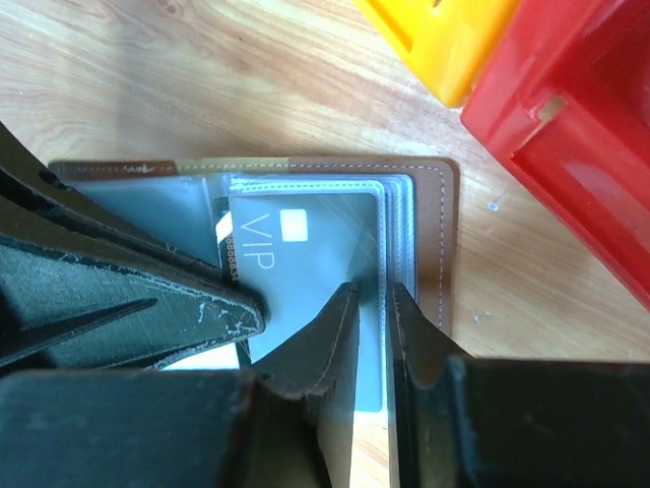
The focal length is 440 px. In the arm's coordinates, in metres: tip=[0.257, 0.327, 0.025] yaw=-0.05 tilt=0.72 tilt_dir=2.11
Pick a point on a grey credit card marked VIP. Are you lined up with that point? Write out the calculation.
Grey credit card marked VIP: pixel (304, 244)
Spot straight below the gripper: (374, 277)
Offset right in the image ≈ -0.017 m
Offset up in the image ≈ 0.016 m
Image right, in the arm's axes = (cos(yaw), sin(yaw)) = (cos(-0.05), sin(-0.05)) = (0.999, -0.050)
Image up, in the arm's axes = (-sin(yaw), cos(yaw)) = (0.050, 0.999)
Move = offset right * image right + offset up * image up = -0.017 * (0.999, -0.050) + 0.016 * (0.050, 0.999) = (-0.016, 0.017) m
Goal = tip + move = (0.257, 0.327) + (-0.016, 0.017) = (0.241, 0.344) m
Distance to move = sqrt((-0.016)^2 + 0.017^2) = 0.023 m
Lined up (within 0.02 m)? 0.023 >= 0.02, so no
